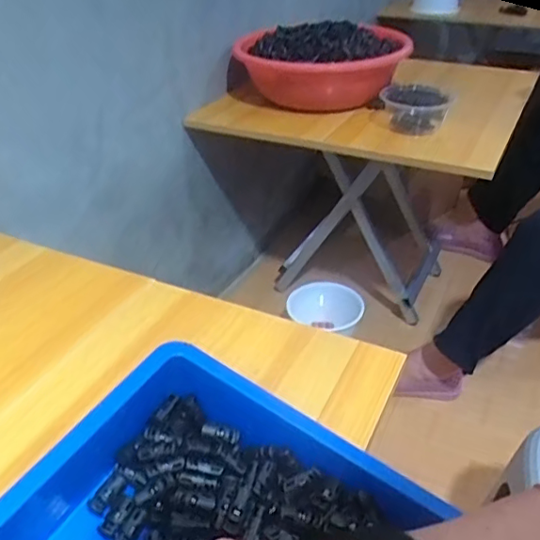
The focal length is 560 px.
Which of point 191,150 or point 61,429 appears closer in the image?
point 61,429

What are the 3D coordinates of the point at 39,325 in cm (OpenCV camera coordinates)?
(-24.7, 6.0, 60.6)

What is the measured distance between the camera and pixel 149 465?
1.264 ft

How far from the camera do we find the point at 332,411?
537 mm

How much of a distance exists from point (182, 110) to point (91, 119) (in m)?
0.26

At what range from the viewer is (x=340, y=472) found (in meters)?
0.38

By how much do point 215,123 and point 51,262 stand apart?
25.39 inches

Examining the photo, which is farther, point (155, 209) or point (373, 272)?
point (373, 272)

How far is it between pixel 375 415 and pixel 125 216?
28.50 inches

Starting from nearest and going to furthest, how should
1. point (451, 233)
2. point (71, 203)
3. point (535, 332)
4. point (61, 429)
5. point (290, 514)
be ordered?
1. point (290, 514)
2. point (61, 429)
3. point (71, 203)
4. point (535, 332)
5. point (451, 233)

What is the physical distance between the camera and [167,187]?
3.930ft

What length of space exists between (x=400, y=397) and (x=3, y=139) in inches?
34.80

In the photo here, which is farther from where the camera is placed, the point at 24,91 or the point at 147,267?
the point at 147,267

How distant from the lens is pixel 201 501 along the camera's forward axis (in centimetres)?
37.6

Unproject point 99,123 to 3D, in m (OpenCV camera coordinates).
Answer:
(-0.288, -0.247, 0.952)

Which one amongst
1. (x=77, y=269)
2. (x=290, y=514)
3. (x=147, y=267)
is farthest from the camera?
(x=147, y=267)

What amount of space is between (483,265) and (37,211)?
49.71 inches

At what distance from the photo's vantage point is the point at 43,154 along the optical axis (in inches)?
34.09

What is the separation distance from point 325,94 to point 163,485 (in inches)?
39.95

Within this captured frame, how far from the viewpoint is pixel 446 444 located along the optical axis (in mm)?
1095

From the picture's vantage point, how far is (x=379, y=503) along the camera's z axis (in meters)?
0.37

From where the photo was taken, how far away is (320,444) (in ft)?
1.25

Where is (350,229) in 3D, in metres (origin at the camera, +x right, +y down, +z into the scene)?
(0.203, -0.103, 1.424)
